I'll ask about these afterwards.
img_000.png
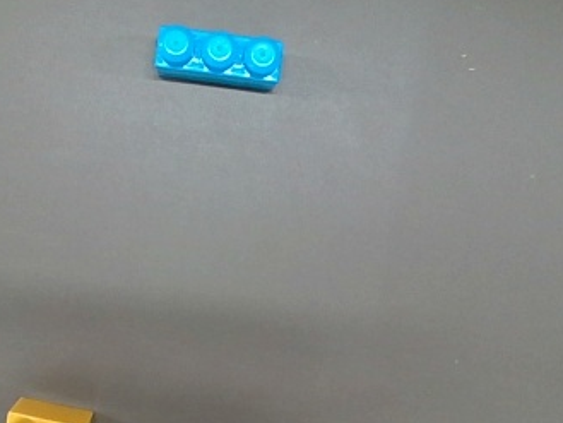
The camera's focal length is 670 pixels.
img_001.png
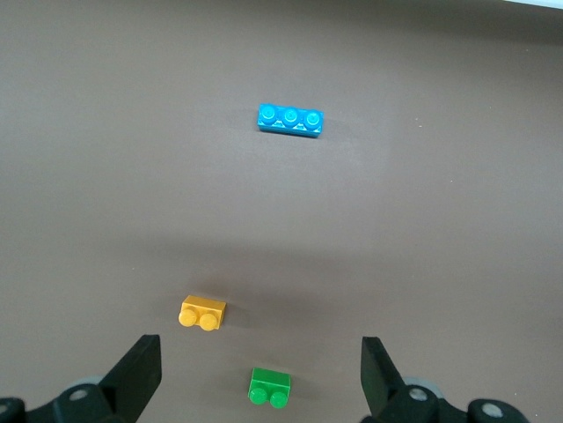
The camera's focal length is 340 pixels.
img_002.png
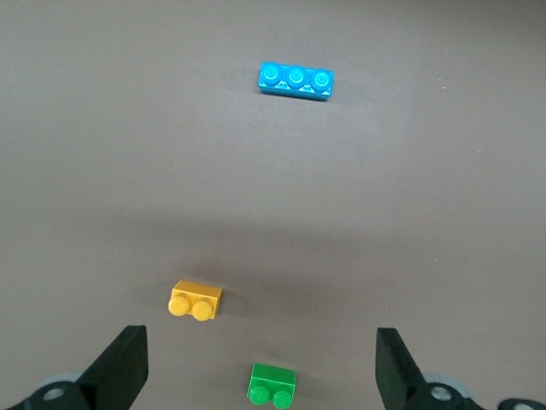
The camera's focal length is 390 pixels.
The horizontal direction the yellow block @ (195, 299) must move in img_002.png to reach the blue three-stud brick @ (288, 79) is right.
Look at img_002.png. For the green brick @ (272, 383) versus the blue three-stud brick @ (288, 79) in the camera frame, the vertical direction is down.
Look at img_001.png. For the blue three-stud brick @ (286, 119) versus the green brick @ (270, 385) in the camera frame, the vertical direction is up.
